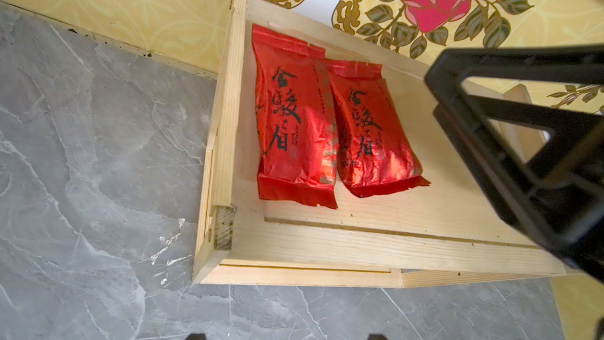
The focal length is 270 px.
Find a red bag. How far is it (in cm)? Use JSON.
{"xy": [294, 100], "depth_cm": 15.3}
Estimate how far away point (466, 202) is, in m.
0.217
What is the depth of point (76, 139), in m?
0.327
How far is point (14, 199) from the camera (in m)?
0.286
